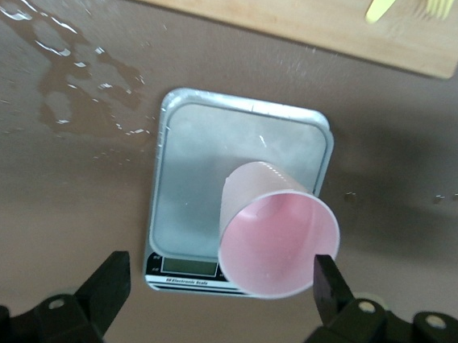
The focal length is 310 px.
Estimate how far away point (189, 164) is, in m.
0.257
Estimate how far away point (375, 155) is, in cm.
31.5
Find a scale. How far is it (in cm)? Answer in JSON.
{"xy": [213, 133], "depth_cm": 25.1}
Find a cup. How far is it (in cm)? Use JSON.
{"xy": [276, 225], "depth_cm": 26.3}
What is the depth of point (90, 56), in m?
0.258
